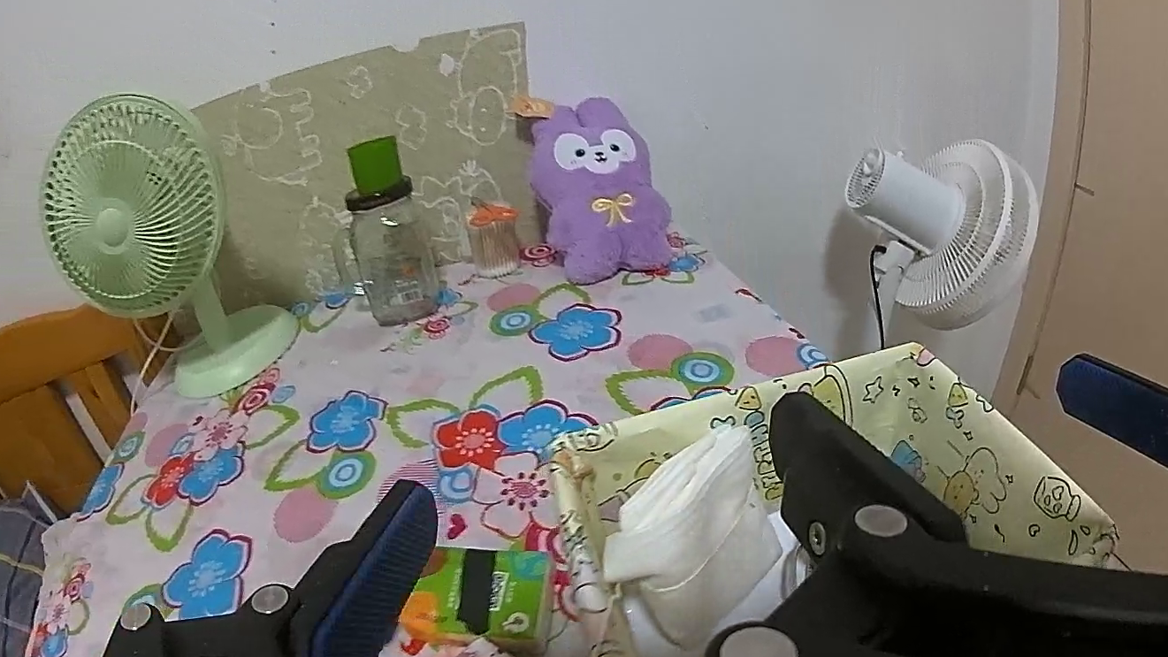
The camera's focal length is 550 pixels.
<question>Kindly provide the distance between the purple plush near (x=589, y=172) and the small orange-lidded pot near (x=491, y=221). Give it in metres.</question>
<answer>0.116 m</answer>
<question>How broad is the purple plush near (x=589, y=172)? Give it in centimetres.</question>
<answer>11.8 cm</answer>
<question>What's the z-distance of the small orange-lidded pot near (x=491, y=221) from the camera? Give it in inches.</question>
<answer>21.6 in</answer>
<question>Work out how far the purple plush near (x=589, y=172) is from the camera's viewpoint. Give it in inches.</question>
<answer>21.9 in</answer>
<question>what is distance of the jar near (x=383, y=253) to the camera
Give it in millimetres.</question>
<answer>483 mm</answer>
